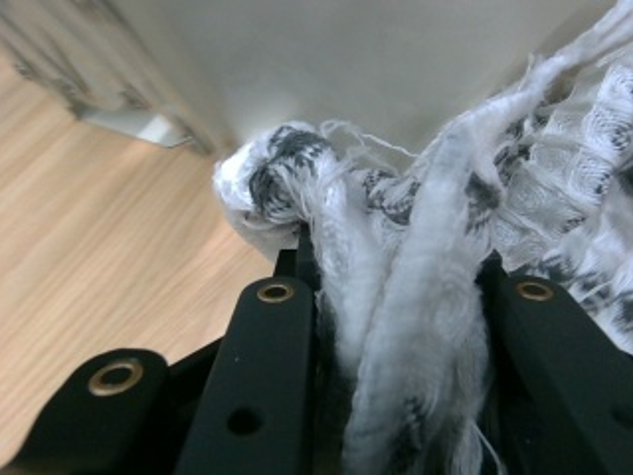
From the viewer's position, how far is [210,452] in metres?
0.047

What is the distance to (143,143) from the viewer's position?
216mm

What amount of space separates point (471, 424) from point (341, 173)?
51mm

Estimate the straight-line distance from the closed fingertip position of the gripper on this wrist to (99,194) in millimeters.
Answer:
153

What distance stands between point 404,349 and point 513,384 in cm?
1.9

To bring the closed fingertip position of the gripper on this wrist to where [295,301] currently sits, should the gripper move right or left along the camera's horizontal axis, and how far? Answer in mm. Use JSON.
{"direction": "left", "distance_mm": 22}

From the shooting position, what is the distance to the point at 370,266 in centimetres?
7.8

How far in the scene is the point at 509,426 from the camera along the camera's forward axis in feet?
0.224

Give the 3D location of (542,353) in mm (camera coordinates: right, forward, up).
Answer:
(32, 58, -16)

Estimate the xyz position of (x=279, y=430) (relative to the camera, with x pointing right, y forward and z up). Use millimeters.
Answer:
(-4, 49, -22)

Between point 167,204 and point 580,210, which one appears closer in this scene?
point 580,210

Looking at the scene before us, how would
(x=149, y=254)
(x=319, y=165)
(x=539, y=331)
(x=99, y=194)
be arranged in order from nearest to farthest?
(x=539, y=331) < (x=319, y=165) < (x=149, y=254) < (x=99, y=194)

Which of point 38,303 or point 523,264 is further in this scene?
point 38,303

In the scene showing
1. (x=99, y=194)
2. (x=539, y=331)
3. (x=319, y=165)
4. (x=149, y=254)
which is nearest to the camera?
(x=539, y=331)

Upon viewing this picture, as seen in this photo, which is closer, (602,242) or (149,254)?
(602,242)

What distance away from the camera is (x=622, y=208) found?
0.326ft

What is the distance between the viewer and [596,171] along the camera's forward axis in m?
0.092

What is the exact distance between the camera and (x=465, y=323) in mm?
75

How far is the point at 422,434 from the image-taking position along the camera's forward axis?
0.069 m

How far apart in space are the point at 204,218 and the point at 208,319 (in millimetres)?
44

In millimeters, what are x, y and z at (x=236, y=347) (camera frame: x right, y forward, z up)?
(-12, 64, -16)

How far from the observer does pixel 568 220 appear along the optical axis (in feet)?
0.315

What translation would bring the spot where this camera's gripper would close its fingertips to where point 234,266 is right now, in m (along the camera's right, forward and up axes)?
(-0.049, 0.051, -0.009)

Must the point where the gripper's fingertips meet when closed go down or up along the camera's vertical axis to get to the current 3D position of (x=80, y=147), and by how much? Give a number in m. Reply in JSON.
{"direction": "up", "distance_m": 0.048}

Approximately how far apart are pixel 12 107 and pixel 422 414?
1.005 feet
